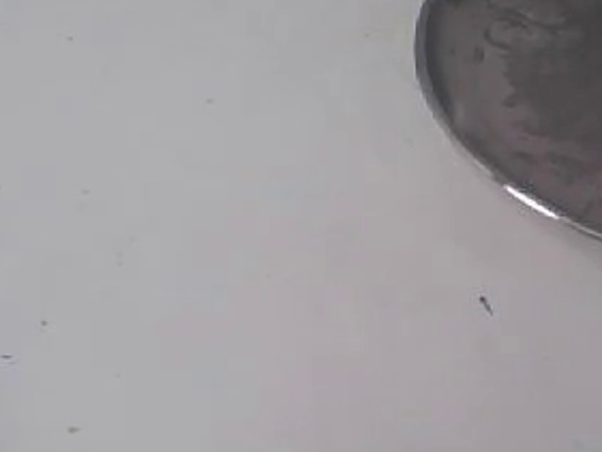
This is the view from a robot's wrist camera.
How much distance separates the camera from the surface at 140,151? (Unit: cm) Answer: 38.3 cm
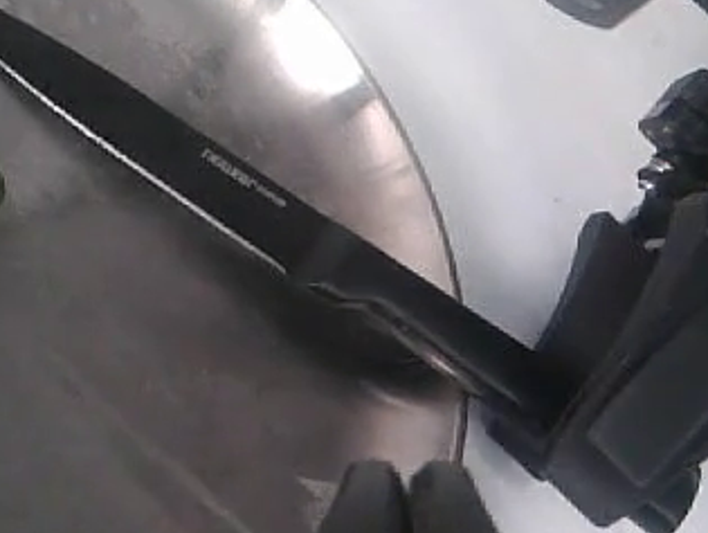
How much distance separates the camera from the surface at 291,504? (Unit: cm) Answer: 26.8 cm
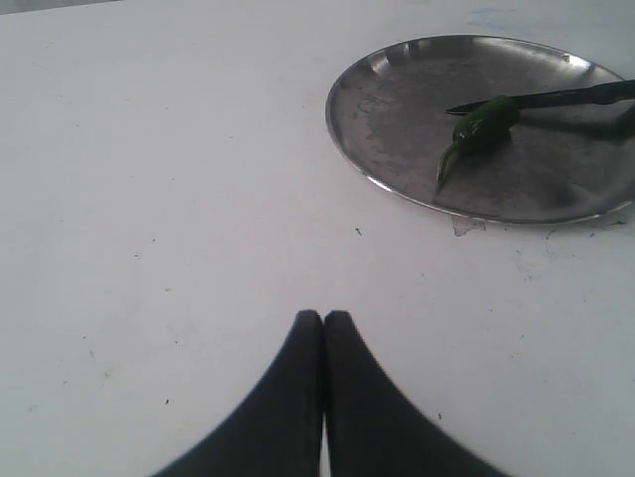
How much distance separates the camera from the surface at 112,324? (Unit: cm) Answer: 26.3 cm
